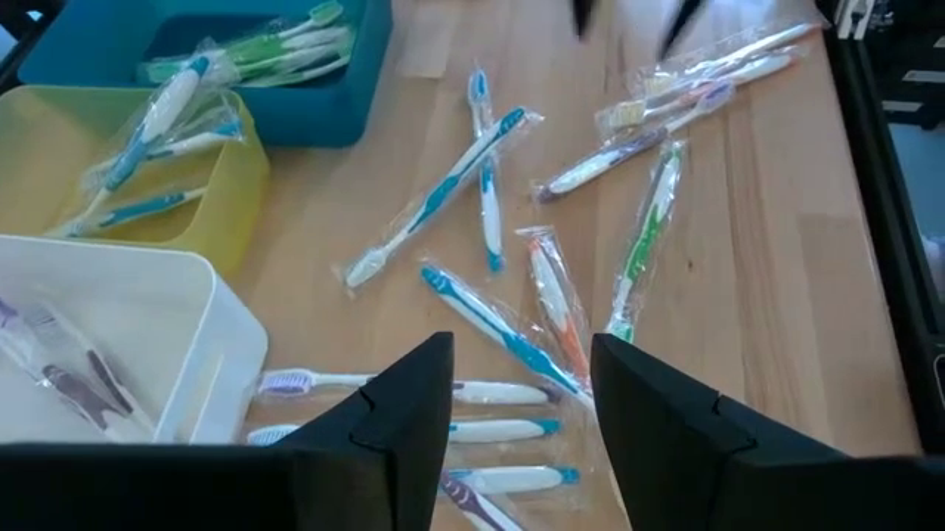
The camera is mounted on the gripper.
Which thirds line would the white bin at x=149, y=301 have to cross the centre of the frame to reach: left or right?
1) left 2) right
2
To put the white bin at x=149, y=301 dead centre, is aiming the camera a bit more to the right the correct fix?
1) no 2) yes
1
